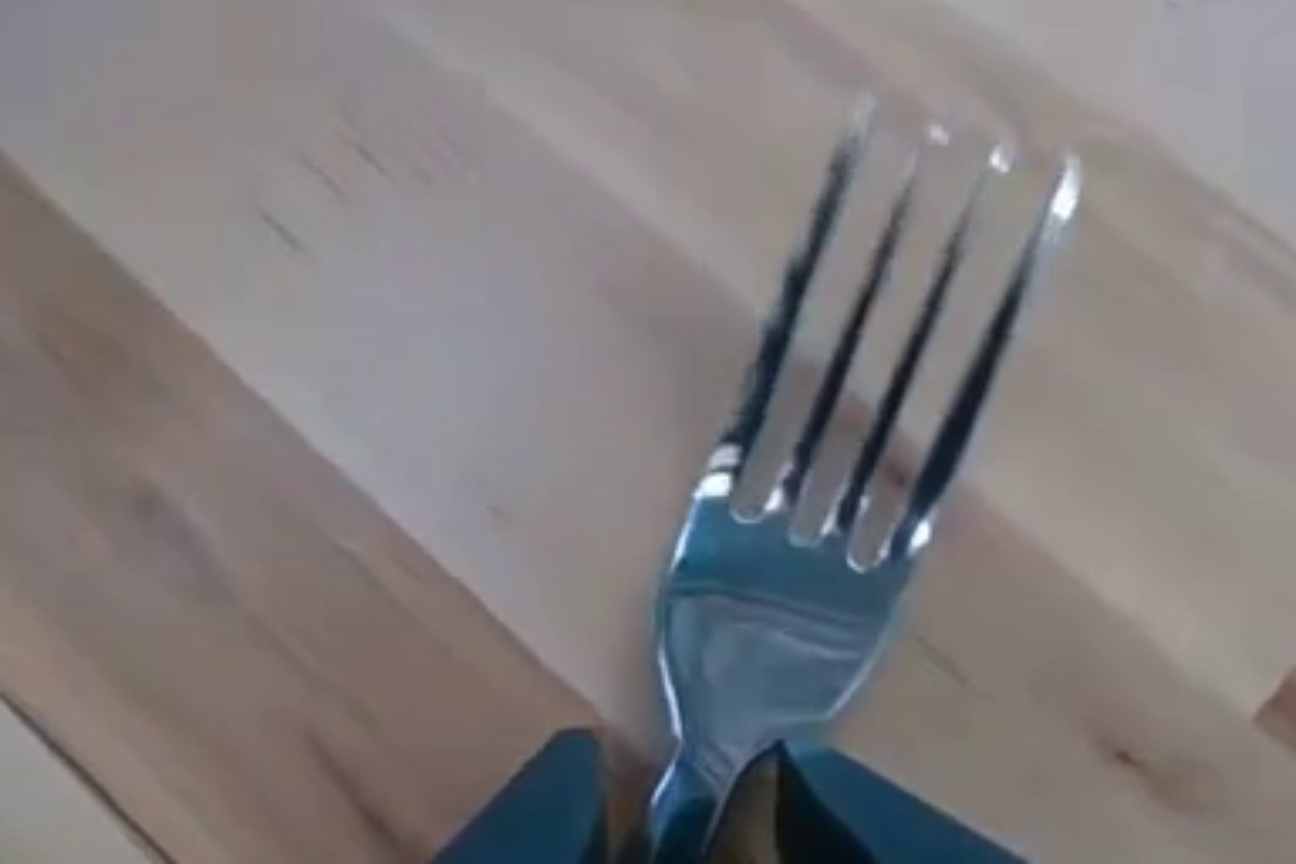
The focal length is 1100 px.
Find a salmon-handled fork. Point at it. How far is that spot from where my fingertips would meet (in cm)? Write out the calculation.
Where the fingertips would meet: at (720, 781), depth ~ 10.9 cm
Salmon-handled fork: at (777, 602), depth ~ 10.7 cm
Forward = object depth - fingertip depth = 10.7 - 10.9 = -0.2 cm
Right of the fingertips ~ 0.5 cm
Down from the fingertips ~ -1.8 cm
Total distance = sqrt(forward**2 + right**2 + down**2) = sqrt((-0.2)**2 + 0.5**2 + (-1.8)**2) = 1.9 cm
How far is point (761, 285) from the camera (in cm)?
11.3
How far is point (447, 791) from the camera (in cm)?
10.8
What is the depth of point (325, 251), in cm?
11.8
